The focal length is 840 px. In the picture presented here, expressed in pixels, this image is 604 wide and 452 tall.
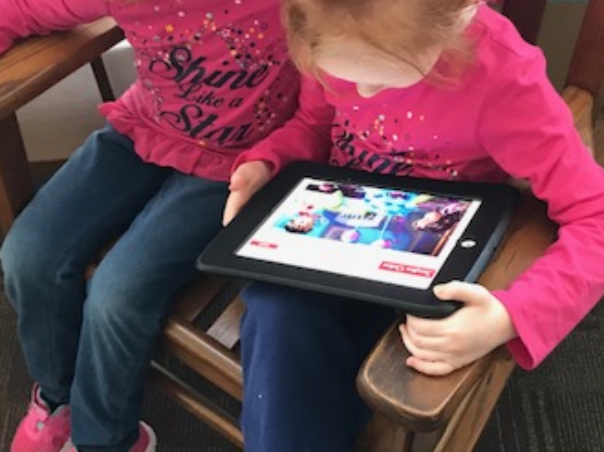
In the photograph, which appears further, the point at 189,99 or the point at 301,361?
the point at 189,99

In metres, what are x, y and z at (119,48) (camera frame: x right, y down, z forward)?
(-0.33, -0.32, 1.52)

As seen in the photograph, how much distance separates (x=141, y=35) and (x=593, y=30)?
478 millimetres

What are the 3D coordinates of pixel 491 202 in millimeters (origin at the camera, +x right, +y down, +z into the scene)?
(163, -21, 722)

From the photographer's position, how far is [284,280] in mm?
669

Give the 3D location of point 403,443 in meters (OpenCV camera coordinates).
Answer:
(0.08, 0.18, 0.68)

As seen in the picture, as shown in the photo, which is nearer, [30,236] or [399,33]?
[399,33]

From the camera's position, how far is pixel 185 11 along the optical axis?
35.3 inches

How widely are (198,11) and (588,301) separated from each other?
499 millimetres

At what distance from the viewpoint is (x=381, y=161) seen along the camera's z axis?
2.75ft

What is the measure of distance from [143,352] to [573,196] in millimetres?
471

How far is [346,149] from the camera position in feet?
2.86

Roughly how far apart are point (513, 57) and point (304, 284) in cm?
27

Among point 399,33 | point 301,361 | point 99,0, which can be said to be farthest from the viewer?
point 99,0

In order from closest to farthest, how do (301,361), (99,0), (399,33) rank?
(399,33) < (301,361) < (99,0)

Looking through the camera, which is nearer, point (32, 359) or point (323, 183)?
point (323, 183)

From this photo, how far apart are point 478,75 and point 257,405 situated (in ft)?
1.14

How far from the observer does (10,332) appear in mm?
1345

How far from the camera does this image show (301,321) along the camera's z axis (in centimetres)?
74

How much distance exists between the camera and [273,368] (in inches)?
28.9

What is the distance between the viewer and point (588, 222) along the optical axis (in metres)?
0.69

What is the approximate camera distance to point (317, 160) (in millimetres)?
902

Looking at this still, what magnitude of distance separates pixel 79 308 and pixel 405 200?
1.44 ft
